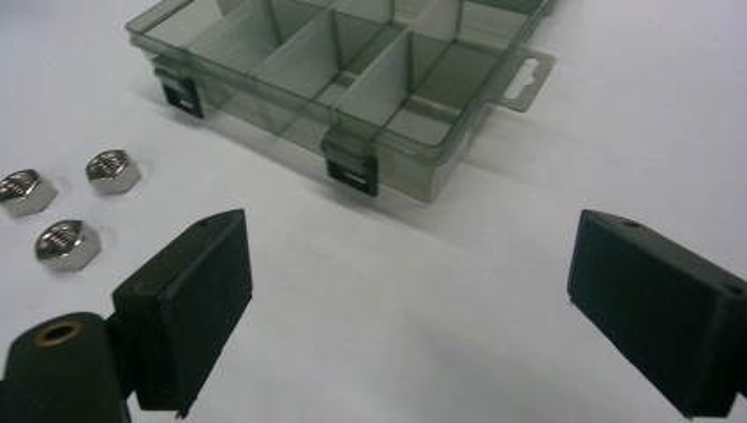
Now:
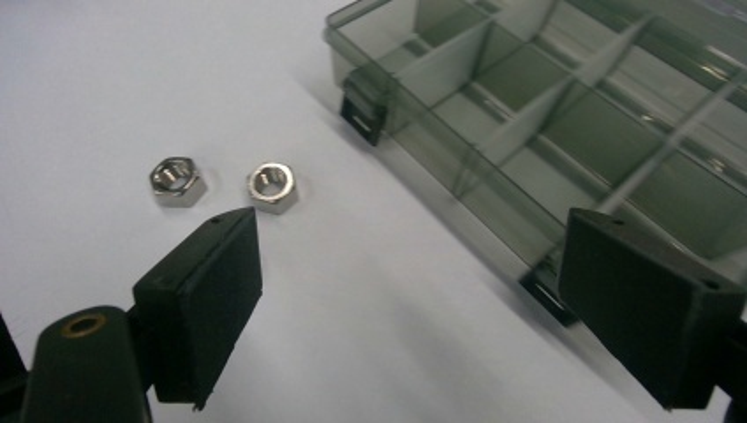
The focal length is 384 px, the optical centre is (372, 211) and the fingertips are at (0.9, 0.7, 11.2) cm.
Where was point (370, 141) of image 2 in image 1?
[198, 116]
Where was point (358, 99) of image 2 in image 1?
[168, 80]
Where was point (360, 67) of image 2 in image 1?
[161, 54]
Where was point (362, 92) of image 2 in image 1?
[168, 73]
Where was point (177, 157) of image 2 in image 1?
[19, 171]
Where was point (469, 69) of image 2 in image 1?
[271, 36]
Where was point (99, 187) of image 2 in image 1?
out of view
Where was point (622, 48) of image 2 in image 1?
out of view
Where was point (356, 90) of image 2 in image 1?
[164, 73]
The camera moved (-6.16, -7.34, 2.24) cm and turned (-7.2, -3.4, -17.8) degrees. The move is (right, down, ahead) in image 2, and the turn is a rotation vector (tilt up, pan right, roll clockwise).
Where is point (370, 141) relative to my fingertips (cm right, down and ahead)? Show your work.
In image 1: (198, 116)
Lens distortion: small
Corrected for the turn = (198, 116) rotated by (7.2, 3.4, 17.8) degrees = (262, 19)
Parallax in y = 19 − 141 = -122 px
Pixels from centre = 19 − 211 = -192 px
Depth = (focal length × move down − pixels from centre × move ahead) ÷ parallax = (384 × (-7.34) − (-192) × 2.24) ÷ (-122) = (-2818.56 − (-430.08)) ÷ (-122) = -2388.48 ÷ (-122) = 19.6 cm
Right of the camera = (x − centre x) × depth ÷ focal length = (370 − 372) × 19.6 ÷ 384 = -0.1 cm
Down from the camera = (y − centre y) × depth ÷ focal length = (141 − 211) × 19.6 ÷ 384 = -3.6 cm
From the fingertips = (right, down, depth) − fingertips = (-0.1, -3.6, 19.6) − (0.9, 0.7, 11.2) = (-1.0, -4.3, 8.4) cm
Would the fingertips close on that exact spot? no
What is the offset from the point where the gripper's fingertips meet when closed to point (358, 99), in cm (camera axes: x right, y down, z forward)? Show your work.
In image 1: (168, 80)
Lens distortion: small
Corrected for the turn = (168, 80) rotated by (7.2, 3.4, 17.8) degrees = (243, -28)
Parallax in y = -28 − 99 = -127 px
Pixels from centre = -28 − 211 = -239 px
Depth = (focal length × move down − pixels from centre × move ahead) ÷ parallax = (384 × (-7.34) − (-239) × 2.24) ÷ (-127) = (-2818.56 − (-535.36)) ÷ (-127) = -2283.2 ÷ (-127) = 18.0 cm
Right of the camera = (x − centre x) × depth ÷ focal length = (358 − 372) × 18.0 ÷ 384 = -0.7 cm
Down from the camera = (y − centre y) × depth ÷ focal length = (99 − 211) × 18.0 ÷ 384 = -5.2 cm
From the fingertips = (right, down, depth) − fingertips = (-0.7, -5.2, 18.0) − (0.9, 0.7, 11.2) = (-1.6, -5.9, 6.8) cm
Would the fingertips close on that exact spot? no
